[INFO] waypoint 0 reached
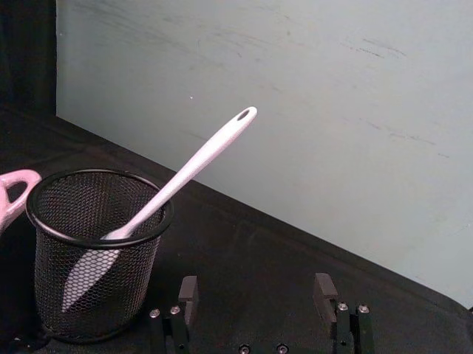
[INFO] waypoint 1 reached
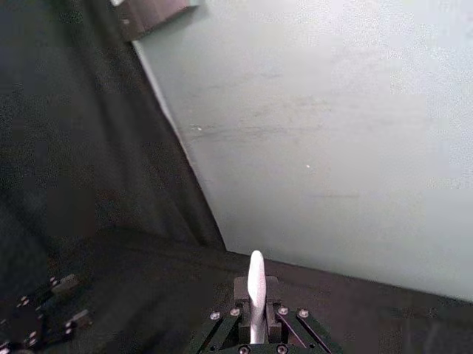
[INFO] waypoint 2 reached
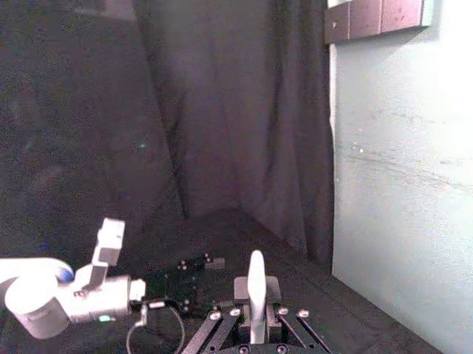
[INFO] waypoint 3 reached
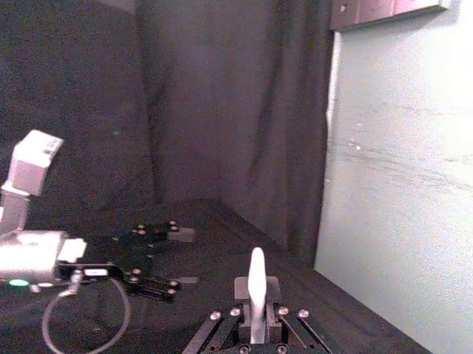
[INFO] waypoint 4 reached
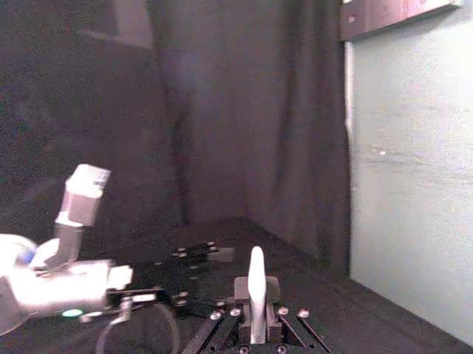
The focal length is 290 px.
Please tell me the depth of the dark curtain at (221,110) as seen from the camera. I'd say 77.3 cm.
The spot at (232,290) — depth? Roughly 51.1 cm.
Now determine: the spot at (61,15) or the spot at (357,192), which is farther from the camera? The more distant is the spot at (357,192).
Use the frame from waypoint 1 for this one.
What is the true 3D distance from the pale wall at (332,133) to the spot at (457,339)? Best guess: 44.3 cm.
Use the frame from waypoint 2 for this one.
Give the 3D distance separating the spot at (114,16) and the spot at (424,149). Approximately 78.4 cm.
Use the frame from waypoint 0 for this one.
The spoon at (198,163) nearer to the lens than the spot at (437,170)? yes
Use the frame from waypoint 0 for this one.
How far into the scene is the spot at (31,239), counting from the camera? Looks like 30.2 cm.
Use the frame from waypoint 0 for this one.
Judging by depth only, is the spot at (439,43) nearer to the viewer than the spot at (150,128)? yes
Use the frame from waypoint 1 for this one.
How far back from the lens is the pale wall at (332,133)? Approximately 66.3 cm.
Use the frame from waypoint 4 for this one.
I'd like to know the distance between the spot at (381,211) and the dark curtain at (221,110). It comes to 50.9 cm.
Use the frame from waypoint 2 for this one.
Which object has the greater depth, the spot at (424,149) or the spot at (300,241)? The spot at (300,241) is the farther one.
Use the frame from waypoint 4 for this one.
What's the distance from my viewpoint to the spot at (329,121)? The depth is 80.2 cm.
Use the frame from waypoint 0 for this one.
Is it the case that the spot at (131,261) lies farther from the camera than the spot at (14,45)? no
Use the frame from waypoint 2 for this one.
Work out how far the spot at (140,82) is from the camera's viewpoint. Approximately 73.2 cm.
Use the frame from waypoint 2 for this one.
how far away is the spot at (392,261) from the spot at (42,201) That's roughly 96.0 cm.
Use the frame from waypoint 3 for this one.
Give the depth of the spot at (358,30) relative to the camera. About 71.5 cm.
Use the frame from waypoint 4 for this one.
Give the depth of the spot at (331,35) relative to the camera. I'd estimate 75.6 cm.
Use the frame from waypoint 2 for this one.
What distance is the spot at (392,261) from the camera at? The spot at (392,261) sits about 82.6 cm away.
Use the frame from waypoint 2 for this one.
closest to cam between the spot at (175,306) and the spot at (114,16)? Going with the spot at (175,306).
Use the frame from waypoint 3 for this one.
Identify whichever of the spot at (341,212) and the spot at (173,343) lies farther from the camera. Probably the spot at (341,212).
